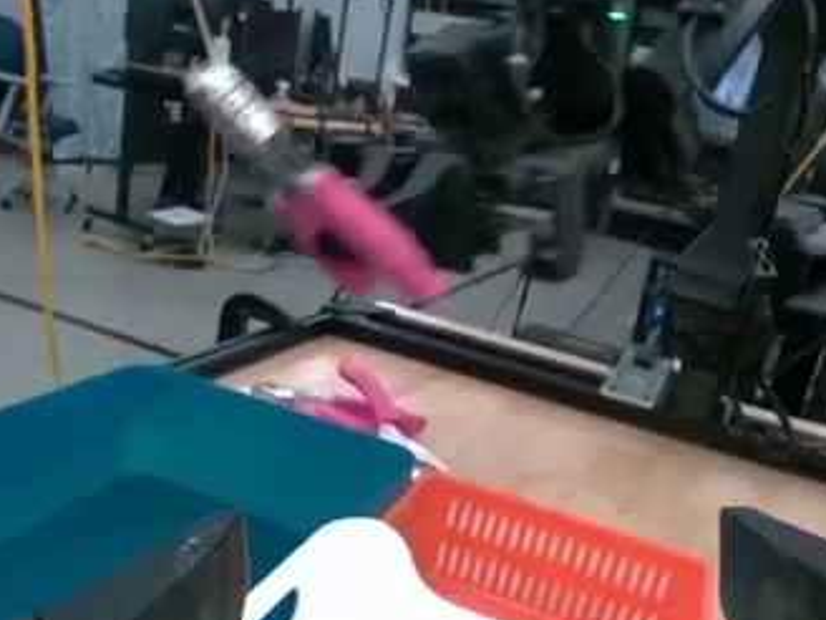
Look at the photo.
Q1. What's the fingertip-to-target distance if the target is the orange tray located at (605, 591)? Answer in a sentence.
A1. Measured from the fingertips, the orange tray located at (605, 591) is 346 millimeters away.

